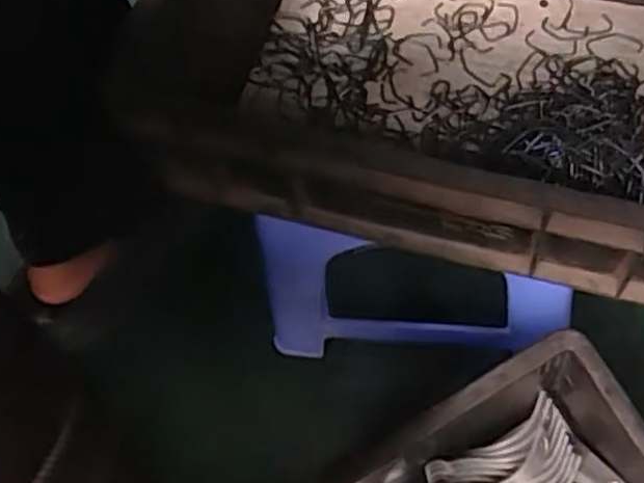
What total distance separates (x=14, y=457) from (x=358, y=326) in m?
0.462

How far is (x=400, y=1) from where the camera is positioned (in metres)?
0.549

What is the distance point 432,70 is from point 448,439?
0.826 feet

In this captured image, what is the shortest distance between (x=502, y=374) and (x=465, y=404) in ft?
0.091

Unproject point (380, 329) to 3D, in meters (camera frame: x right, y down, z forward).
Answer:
(0.052, 0.073, 0.664)

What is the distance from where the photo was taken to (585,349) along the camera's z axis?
45.6 centimetres

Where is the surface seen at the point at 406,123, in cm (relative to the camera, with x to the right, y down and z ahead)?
(5.7, -8.0, 50.8)

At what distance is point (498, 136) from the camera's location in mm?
485

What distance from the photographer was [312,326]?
26.23 inches

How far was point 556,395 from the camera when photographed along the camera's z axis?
1.787ft

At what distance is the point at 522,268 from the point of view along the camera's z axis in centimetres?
45.3

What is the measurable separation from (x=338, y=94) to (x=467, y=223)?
0.151 metres

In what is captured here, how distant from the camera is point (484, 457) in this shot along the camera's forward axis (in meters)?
0.509

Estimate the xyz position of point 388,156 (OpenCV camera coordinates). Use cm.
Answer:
(3.4, -4.3, 38.2)

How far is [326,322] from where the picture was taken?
65.6cm

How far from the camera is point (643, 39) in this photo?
1.643 feet
